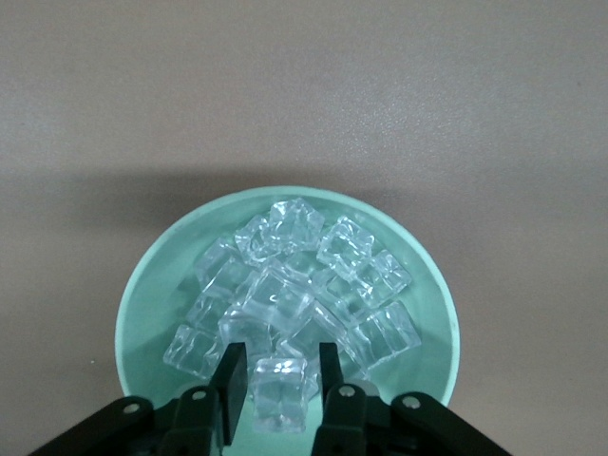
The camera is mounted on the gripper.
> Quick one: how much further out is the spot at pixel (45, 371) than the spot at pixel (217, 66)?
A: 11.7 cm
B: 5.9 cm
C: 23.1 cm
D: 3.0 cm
D: 3.0 cm
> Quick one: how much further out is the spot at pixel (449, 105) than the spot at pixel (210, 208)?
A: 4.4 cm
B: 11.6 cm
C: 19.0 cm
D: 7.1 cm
A: 4.4 cm
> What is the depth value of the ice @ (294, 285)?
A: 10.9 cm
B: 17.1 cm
B: 17.1 cm
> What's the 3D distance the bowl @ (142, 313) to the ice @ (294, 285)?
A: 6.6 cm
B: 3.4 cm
A: 6.6 cm
